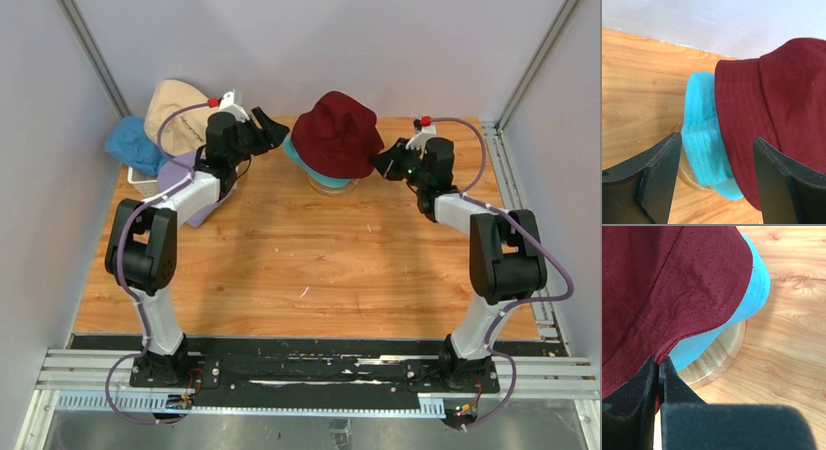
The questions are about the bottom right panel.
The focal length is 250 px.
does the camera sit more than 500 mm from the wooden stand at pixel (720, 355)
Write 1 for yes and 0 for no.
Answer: 0
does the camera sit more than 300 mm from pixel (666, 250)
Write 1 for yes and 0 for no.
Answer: 0
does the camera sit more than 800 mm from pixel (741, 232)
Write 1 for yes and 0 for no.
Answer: 0
